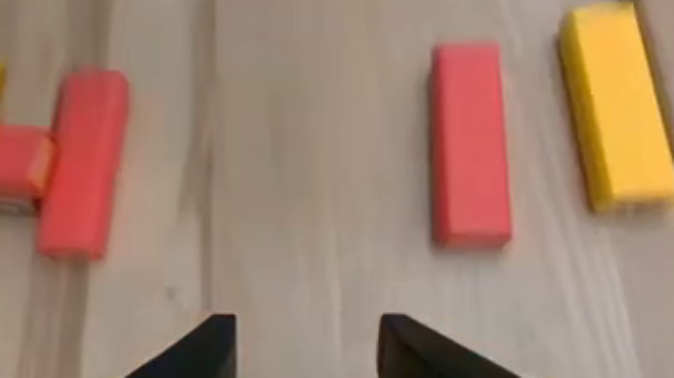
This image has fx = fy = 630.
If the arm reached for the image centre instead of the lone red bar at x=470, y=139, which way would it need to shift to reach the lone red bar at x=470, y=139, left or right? right
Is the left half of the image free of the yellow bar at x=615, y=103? yes
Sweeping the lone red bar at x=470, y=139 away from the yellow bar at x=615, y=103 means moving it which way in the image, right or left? left
